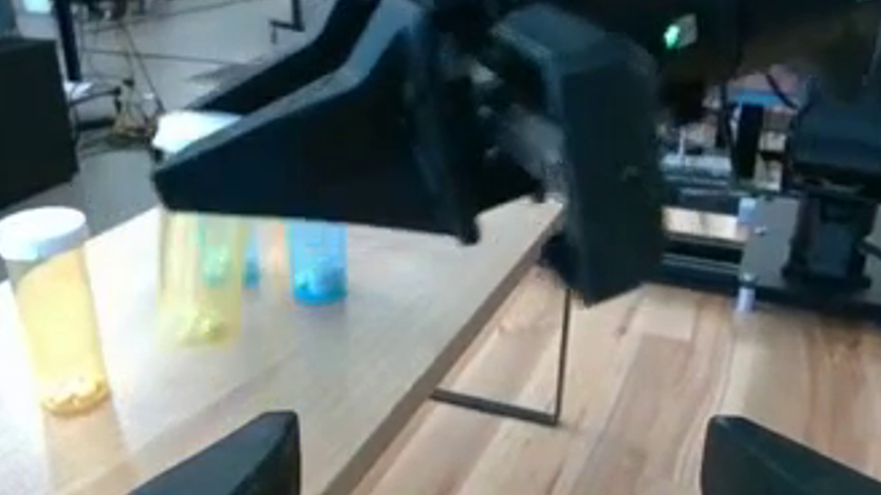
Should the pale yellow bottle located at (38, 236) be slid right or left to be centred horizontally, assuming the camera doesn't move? right
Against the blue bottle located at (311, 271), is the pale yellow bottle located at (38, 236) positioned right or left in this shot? left
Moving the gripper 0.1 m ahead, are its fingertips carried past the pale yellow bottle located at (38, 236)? no
